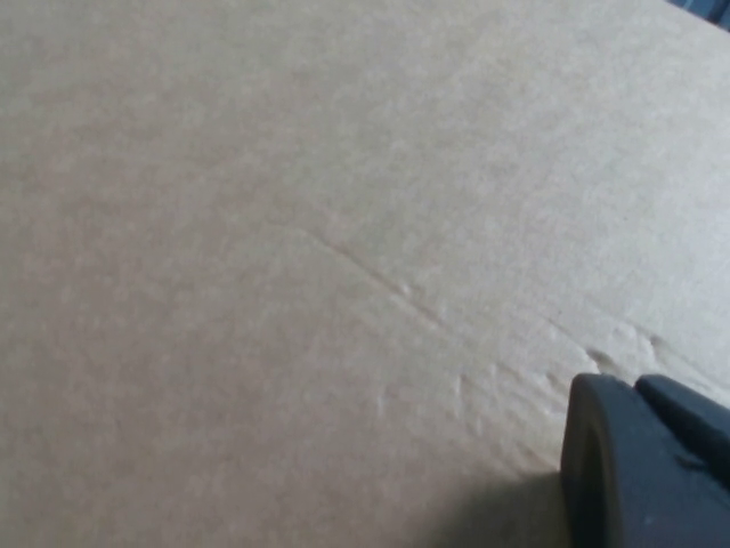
Query: How much more distant than the spot at pixel (242, 287) is the spot at pixel (187, 145) in centimeters? Leave out the unit.
Result: 2
Query: From this vantage point, how far off is the spot at pixel (108, 440) in centimeters? Leave out the unit.
Result: 11
Query: So how far away from us is the spot at pixel (530, 319) in this picture in centimeters? Leave out the unit.
Result: 14
